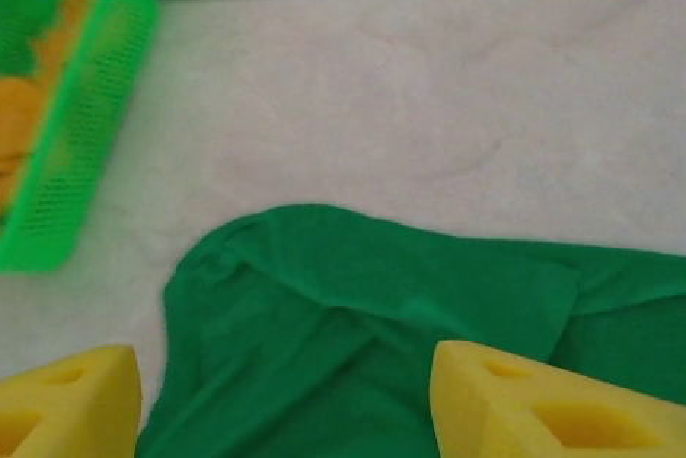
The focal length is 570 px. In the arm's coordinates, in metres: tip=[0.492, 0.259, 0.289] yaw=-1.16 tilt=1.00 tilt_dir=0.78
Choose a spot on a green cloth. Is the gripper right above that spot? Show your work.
Green cloth: at (308, 314)
Going straight down, the gripper lands at: (530, 407)
Offset right in the picture ~ -0.134 m
Offset up in the picture ~ 0.064 m
Picture right, in the arm's axes = (cos(yaw), sin(yaw)) = (cos(-1.16), sin(-1.16)) = (0.399, -0.917)
Picture up, in the arm's axes = (-sin(yaw), cos(yaw)) = (0.917, 0.399)
Move = offset right * picture right + offset up * picture up = -0.134 * (0.399, -0.917) + 0.064 * (0.917, 0.399) = (0.005, 0.148) m
Goal = tip + move = (0.492, 0.259) + (0.005, 0.148) = (0.497, 0.407) m
Length of the move = sqrt(0.005**2 + 0.148**2) = 0.148 m
Lined up (within 0.02 m)? 0.148 >= 0.02, so no
